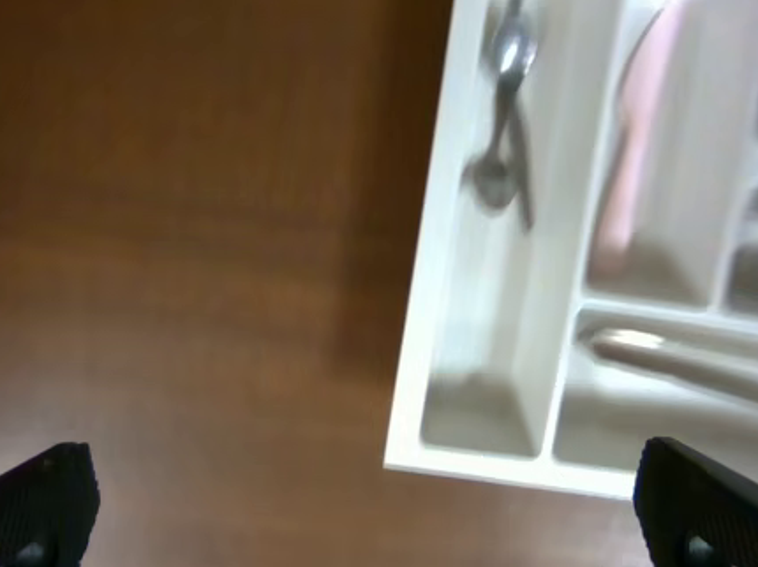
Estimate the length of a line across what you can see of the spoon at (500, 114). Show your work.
Physical size ≈ 12.1 cm
Edge pixels: (498, 209), (504, 10)
Size in the image = √((504 − 498)² + (209 − 10)²) = 199 px
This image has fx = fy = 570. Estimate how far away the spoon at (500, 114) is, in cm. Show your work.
Depth = focal length × physical size ÷ size in the image = 570 × 12.1 ÷ 199 = 34.7 cm
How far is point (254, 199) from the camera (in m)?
0.364
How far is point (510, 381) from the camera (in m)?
0.372
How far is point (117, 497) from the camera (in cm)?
38.2
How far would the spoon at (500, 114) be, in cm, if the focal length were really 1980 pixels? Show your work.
Depth = focal length × physical size ÷ size in the image = 1980 × 12.1 ÷ 199 = 120.4 cm
